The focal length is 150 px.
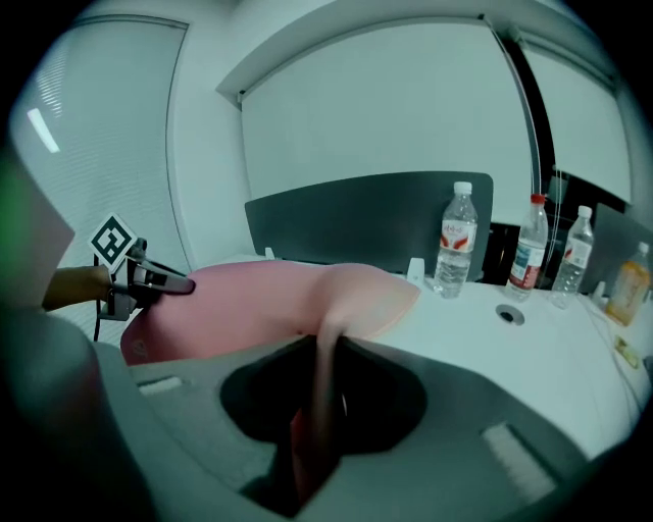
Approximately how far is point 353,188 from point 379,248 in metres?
0.162

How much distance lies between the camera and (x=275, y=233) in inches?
21.72

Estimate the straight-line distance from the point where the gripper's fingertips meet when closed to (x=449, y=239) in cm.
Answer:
27.8

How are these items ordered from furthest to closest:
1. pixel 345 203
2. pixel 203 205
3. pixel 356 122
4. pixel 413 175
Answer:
1. pixel 203 205
2. pixel 356 122
3. pixel 345 203
4. pixel 413 175

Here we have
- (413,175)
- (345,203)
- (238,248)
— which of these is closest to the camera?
(413,175)

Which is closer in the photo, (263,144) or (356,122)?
(356,122)

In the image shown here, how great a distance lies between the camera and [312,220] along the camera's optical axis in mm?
448

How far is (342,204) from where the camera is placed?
1.257 ft

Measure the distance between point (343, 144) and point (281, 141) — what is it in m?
0.318

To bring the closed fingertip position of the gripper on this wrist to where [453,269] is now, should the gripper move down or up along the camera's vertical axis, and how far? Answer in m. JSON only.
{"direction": "up", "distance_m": 0.033}

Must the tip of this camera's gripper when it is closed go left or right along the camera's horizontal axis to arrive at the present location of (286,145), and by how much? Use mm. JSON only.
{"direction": "left", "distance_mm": 184}

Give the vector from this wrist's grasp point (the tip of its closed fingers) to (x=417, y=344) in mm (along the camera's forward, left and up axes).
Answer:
(86, -139, -73)

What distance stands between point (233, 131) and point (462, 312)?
4.102ft

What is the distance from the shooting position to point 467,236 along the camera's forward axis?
0.211 meters

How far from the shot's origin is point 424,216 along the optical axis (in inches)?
11.71

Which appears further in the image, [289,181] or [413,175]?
[289,181]

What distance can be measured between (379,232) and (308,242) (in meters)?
0.225

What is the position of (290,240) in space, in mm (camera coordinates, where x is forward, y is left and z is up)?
(527, 133, 67)

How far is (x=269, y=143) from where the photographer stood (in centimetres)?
62.3

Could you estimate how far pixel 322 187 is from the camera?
0.389 meters

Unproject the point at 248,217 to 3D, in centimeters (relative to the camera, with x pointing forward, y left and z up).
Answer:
(60.0, 33.9, 17.7)

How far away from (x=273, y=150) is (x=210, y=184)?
37.2 cm

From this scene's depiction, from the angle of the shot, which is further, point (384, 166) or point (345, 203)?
point (384, 166)

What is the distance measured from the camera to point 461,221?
0.704 feet

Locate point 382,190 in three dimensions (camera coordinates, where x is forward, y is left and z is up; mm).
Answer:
(322, -121, 157)

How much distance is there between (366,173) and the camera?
0.493m

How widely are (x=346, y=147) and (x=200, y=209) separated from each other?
2.387 ft
